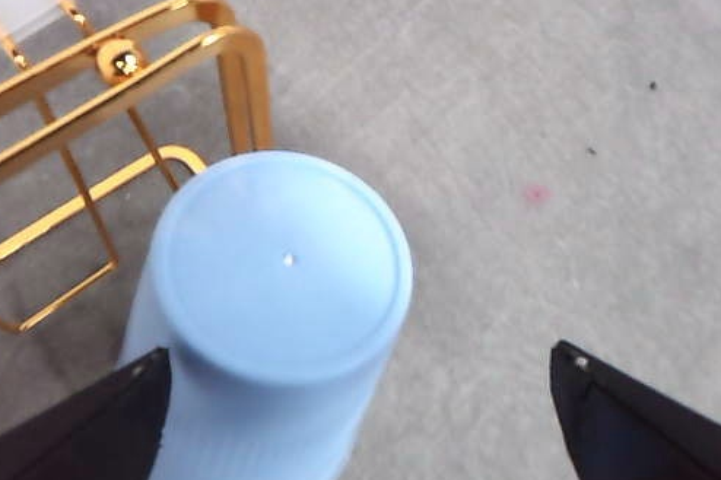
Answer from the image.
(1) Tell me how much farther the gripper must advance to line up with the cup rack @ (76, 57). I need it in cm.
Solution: 1.2 centimetres.
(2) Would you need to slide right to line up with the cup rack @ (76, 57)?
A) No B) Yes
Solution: A
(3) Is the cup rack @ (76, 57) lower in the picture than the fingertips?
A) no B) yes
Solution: A
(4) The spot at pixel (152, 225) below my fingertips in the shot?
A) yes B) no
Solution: B
